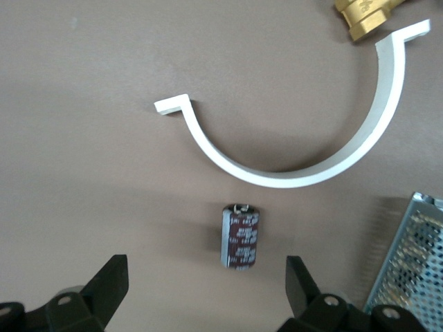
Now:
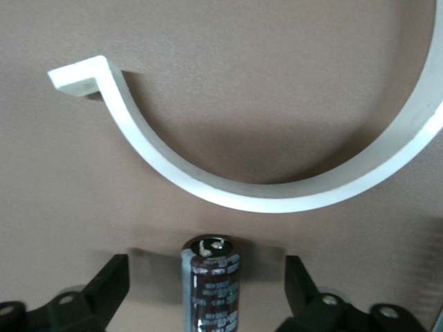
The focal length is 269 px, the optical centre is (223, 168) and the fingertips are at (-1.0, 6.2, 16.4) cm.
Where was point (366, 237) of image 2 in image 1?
[337, 208]
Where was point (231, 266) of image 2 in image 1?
[253, 219]
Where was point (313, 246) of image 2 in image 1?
[303, 213]
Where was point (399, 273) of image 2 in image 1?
[359, 232]
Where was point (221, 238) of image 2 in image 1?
[246, 205]
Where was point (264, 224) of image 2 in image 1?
[273, 197]
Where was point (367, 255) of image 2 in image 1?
[338, 220]
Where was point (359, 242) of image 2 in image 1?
[333, 211]
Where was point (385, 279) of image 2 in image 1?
[350, 236]
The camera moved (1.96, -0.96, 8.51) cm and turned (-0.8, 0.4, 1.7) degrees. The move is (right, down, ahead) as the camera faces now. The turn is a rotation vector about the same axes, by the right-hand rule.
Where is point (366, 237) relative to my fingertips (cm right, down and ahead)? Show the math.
In image 1: (337, 208)
Lens distortion: small
Without the rotation = (337, 208) rotated by (0.8, -0.4, -1.7) degrees = (336, 201)
Shift in y = 201 - 237 = -36 px
Pixels from centre = 201 - 168 = 33 px
Depth = (focal length * move down - pixels from centre * move ahead) / shift = (269 * (-0.96) - 33 * 8.51) / (-36) = (-258.24 - 280.83) / (-36) = -539.07 / (-36) = 15.0 cm
Right of the camera = (x - centre x) * depth / focal length = (366 - 223) * 15.0 / 269 = 8.0 cm
Down from the camera = (y - centre y) * depth / focal length = (237 - 168) * 15.0 / 269 = 3.8 cm
Offset = (right, down, depth) - fingertips = (8.0, 3.8, 15.0) - (-1.0, 6.2, 16.4) = (9.0, -2.4, -1.4) cm
Is that point where the fingertips would close? no
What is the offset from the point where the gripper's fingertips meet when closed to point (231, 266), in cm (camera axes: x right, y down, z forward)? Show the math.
In image 1: (253, 219)
Lens distortion: small
Without the rotation = (253, 219) rotated by (0.8, -0.4, -1.7) degrees = (252, 214)
Shift in y = 214 - 266 = -52 px
Pixels from centre = 214 - 168 = 46 px
Depth = (focal length * move down - pixels from centre * move ahead) / shift = (269 * (-0.96) - 46 * 8.51) / (-52) = (-258.24 - 391.46) / (-52) = -649.7 / (-52) = 12.5 cm
Right of the camera = (x - centre x) * depth / focal length = (231 - 223) * 12.5 / 269 = 0.4 cm
Down from the camera = (y - centre y) * depth / focal length = (266 - 168) * 12.5 / 269 = 4.6 cm
Offset = (right, down, depth) - fingertips = (0.4, 4.6, 12.5) - (-1.0, 6.2, 16.4) = (1.4, -1.6, -3.9) cm
Is that point where the fingertips would close? no
